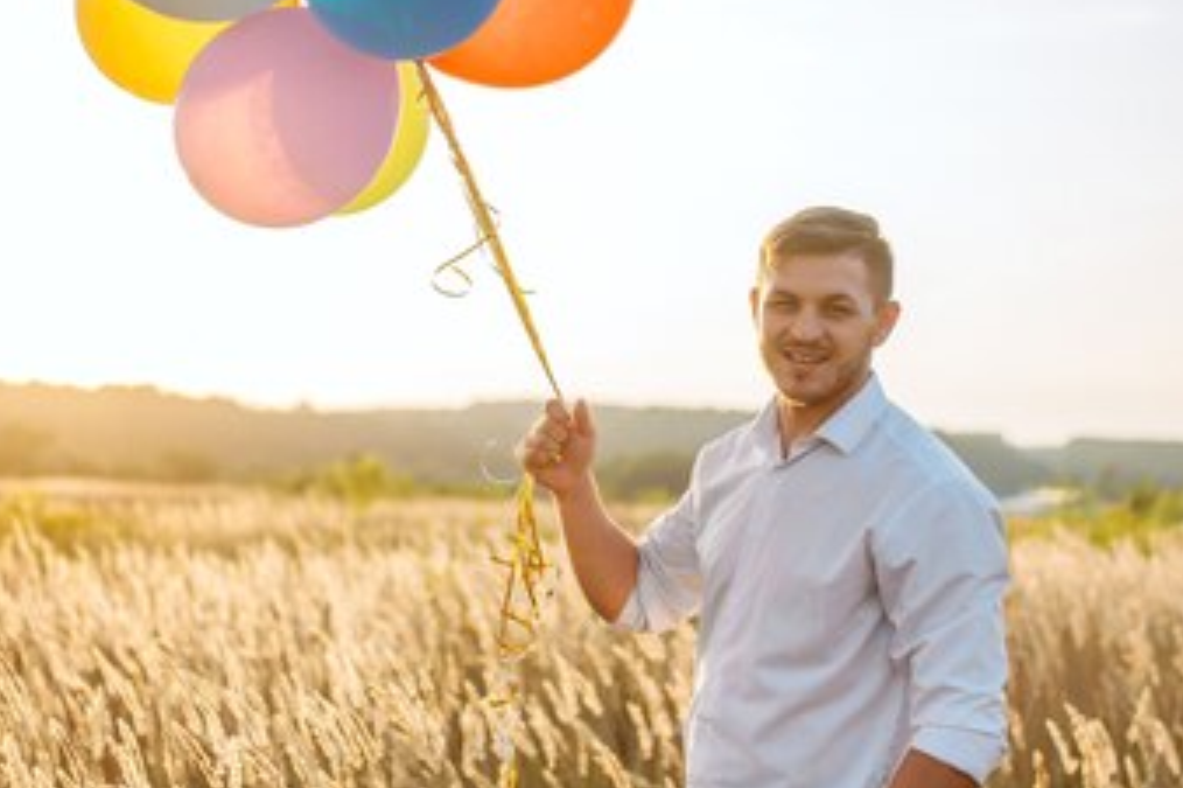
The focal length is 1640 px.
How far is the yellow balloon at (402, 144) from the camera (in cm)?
374.5
